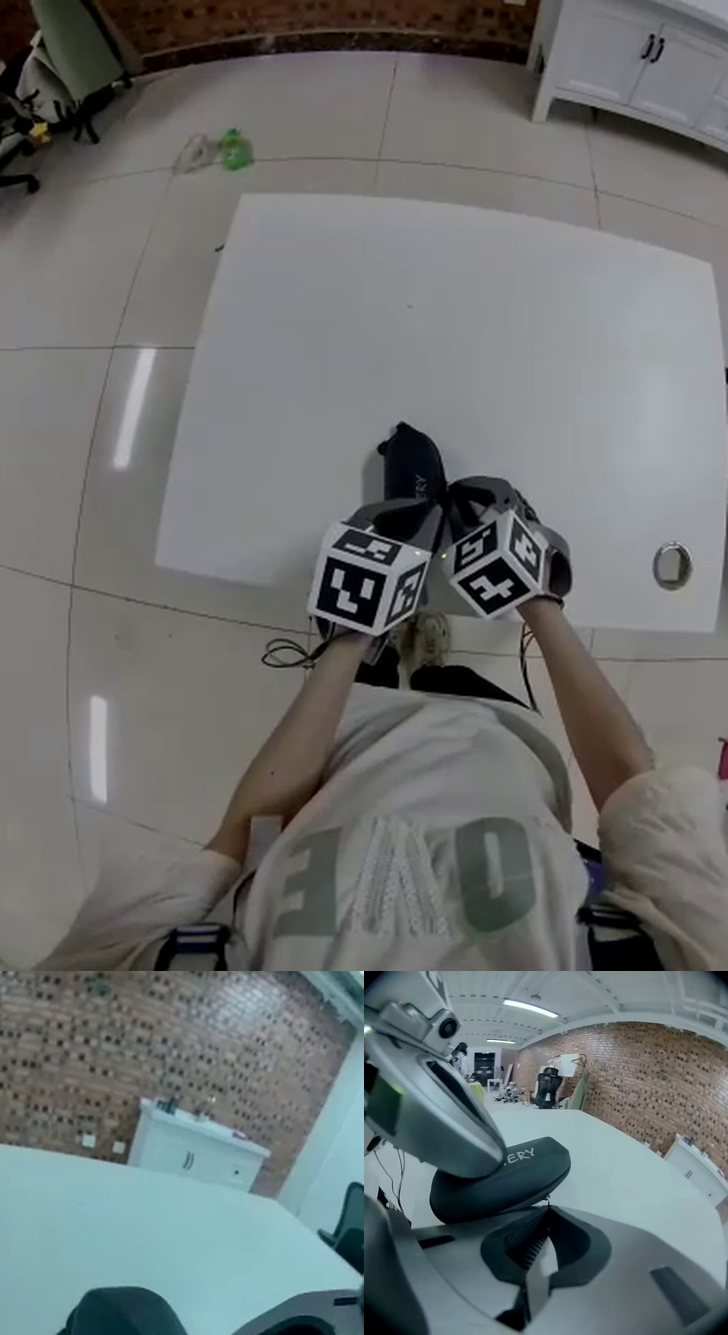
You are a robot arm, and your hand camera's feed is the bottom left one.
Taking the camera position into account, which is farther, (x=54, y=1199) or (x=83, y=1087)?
(x=83, y=1087)

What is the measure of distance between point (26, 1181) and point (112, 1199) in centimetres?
12.8

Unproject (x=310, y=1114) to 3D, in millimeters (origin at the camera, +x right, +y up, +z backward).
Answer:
(1376, 486, -2558)

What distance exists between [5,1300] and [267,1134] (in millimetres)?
2548

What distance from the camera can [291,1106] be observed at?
2.460 metres

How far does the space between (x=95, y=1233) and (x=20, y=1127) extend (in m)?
1.929

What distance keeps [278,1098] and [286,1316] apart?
2511 millimetres

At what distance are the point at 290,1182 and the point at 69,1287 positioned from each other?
280.2 cm

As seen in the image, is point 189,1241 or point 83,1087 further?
point 83,1087

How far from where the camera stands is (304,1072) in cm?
237.3

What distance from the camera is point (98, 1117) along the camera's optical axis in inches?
78.39

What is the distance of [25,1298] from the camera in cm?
16.6

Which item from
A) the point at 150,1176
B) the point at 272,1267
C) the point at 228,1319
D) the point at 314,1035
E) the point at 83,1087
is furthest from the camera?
the point at 314,1035

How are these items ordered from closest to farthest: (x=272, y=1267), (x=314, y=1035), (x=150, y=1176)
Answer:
1. (x=272, y=1267)
2. (x=150, y=1176)
3. (x=314, y=1035)

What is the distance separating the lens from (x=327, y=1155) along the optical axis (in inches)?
90.30

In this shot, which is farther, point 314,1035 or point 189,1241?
point 314,1035

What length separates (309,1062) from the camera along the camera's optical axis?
2.356m

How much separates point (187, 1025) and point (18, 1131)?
147.2 centimetres

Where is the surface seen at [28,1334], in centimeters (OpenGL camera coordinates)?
(-12.0, -11.9, -13.7)

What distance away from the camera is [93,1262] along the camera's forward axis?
0.755 ft

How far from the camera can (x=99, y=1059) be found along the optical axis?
1.877m

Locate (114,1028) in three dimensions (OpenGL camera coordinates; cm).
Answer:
(-49.3, 91.0, -184.2)

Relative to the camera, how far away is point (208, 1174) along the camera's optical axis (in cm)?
188.2
